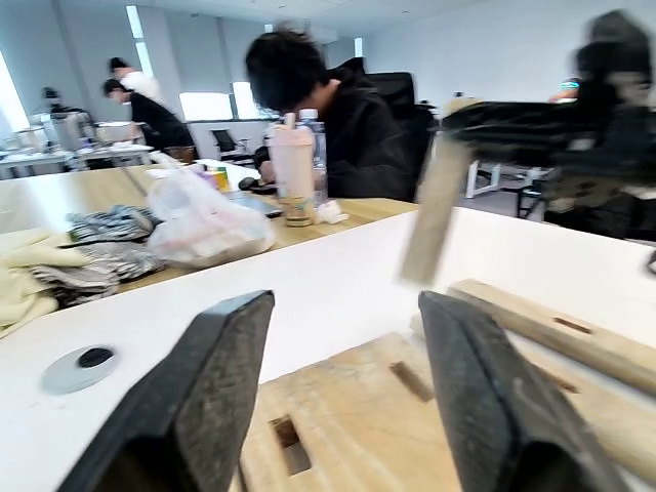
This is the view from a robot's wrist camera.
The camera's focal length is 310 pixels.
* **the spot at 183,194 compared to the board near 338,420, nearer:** board near 338,420
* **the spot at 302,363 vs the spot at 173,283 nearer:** spot at 302,363
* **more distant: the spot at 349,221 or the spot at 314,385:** spot at 349,221
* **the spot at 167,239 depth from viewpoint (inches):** 18.3
